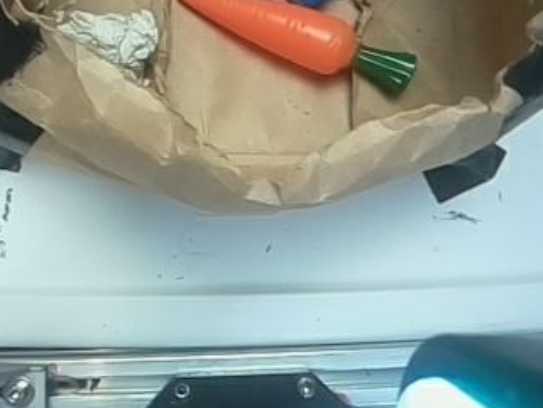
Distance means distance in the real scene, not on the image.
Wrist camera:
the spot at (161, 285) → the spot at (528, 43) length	19.3 centimetres.
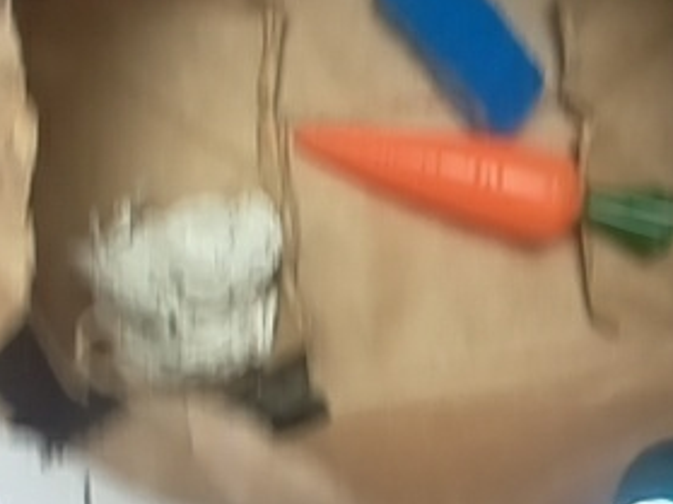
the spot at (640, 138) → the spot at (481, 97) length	6.3 centimetres.
